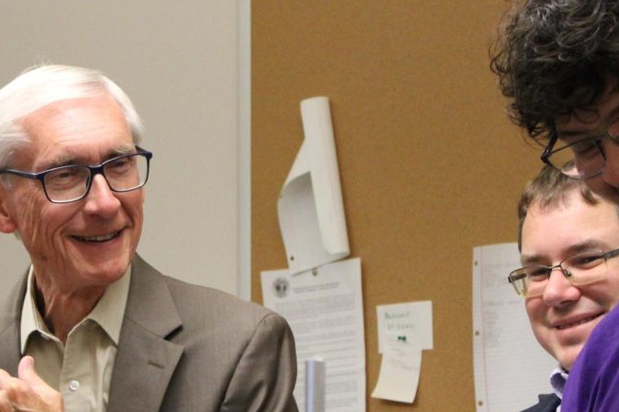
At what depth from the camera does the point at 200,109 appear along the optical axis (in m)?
3.50

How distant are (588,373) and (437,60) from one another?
5.12 feet

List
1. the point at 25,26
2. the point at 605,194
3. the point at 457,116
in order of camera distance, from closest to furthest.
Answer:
the point at 605,194, the point at 457,116, the point at 25,26

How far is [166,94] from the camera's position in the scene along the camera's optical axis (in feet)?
11.7

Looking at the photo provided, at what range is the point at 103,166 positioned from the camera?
7.24 feet

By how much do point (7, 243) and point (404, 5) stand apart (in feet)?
4.48

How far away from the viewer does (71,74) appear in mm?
2305

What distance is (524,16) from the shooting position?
1647mm

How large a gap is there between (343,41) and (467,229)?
23.2 inches

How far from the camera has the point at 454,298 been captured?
10.0ft

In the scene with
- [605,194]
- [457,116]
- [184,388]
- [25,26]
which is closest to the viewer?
[605,194]

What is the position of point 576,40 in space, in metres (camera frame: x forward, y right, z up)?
(1.52, 0.31, 0.19)

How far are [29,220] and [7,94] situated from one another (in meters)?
0.23

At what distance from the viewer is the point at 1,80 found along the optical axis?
386 cm

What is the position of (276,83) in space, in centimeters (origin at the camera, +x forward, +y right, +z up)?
(337, -8, 31)

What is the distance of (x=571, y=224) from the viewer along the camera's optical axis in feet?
7.21

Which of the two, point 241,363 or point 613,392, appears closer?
point 613,392

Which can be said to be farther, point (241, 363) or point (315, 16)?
point (315, 16)

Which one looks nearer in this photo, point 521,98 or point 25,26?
point 521,98

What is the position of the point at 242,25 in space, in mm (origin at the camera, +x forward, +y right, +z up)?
(3451, -176, 471)

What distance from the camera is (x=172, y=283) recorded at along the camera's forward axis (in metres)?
2.28

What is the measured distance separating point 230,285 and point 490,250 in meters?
0.74

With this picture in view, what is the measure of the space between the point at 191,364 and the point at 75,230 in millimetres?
302
